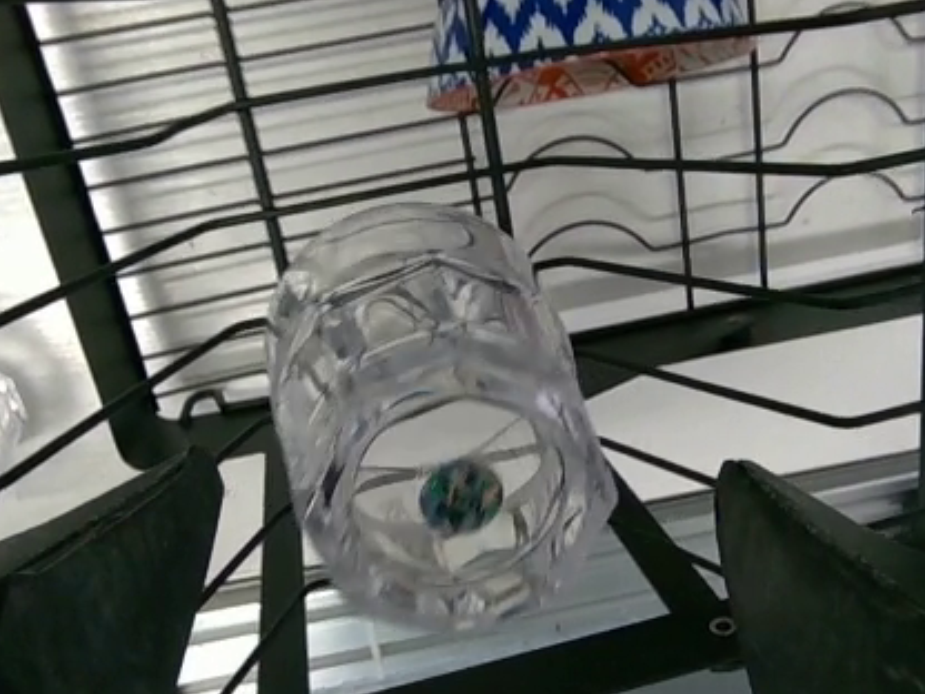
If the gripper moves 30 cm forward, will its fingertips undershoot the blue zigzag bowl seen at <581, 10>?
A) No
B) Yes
A)
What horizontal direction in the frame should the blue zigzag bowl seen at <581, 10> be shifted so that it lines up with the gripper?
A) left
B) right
A)
